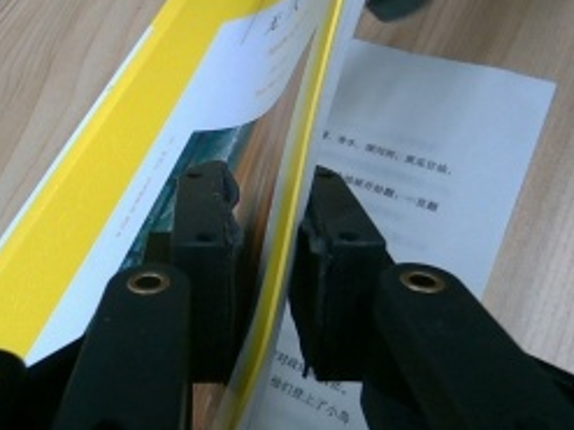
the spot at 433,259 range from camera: 16 centimeters.
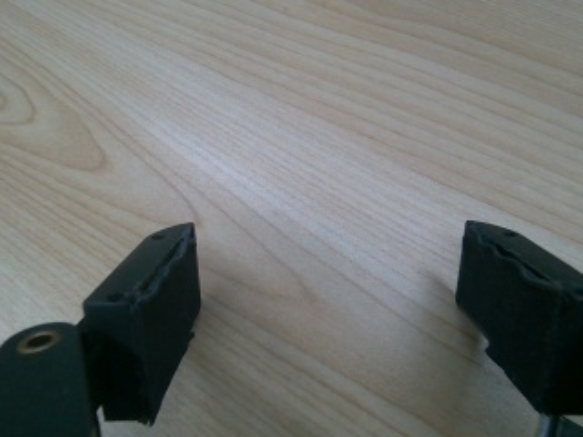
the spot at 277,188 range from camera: 13 centimeters.
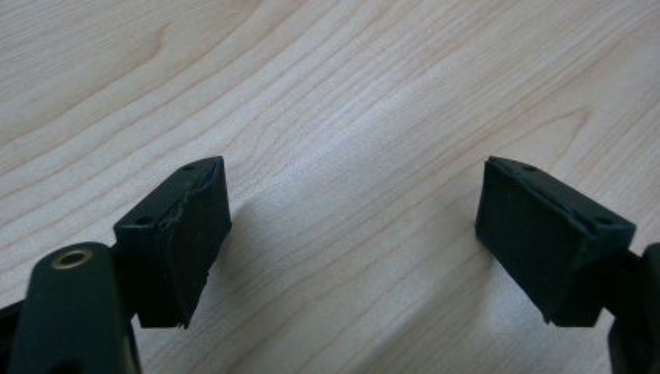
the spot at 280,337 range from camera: 9 centimeters.
